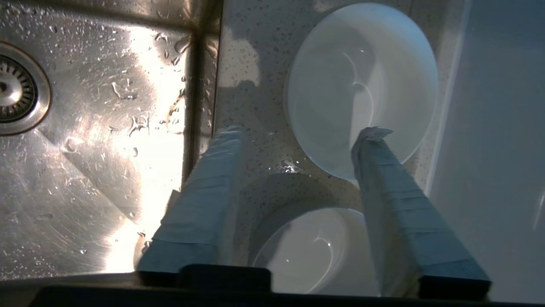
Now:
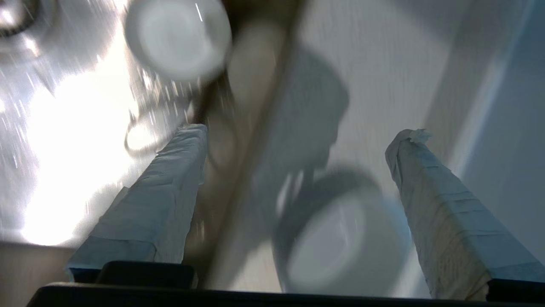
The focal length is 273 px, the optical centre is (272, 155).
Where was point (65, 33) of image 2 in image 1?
[55, 98]
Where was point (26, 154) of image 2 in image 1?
[54, 206]
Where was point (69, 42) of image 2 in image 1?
[60, 104]
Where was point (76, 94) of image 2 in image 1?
[78, 146]
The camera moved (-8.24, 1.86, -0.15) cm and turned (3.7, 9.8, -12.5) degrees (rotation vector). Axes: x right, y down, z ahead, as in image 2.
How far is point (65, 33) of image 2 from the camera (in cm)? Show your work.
In image 1: (55, 98)
Lens distortion: small
Corrected for the turn = (55, 98) rotated by (-3.7, -9.8, 12.5) degrees = (-9, 51)
Disparity in x = -9 - 65 = -74 px
Pixels from centre = -9 - 272 = -281 px
Depth = (focal length × move right - pixels from centre × move ahead) / disparity = (273 × (-8.24) - (-281) × (-0.15)) / (-74) = (-2249.52 - 42.15) / (-74) = -2291.67 / (-74) = 31.0 cm
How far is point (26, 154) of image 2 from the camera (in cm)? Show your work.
In image 1: (54, 206)
Lens distortion: small
Corrected for the turn = (54, 206) rotated by (-3.7, -9.8, 12.5) degrees = (-48, 172)
Disparity in x = -48 - 26 = -74 px
Pixels from centre = -48 - 272 = -320 px
Depth = (focal length × move right - pixels from centre × move ahead) / disparity = (273 × (-8.24) - (-320) × (-0.15)) / (-74) = (-2249.52 - 48) / (-74) = -2297.52 / (-74) = 31.0 cm
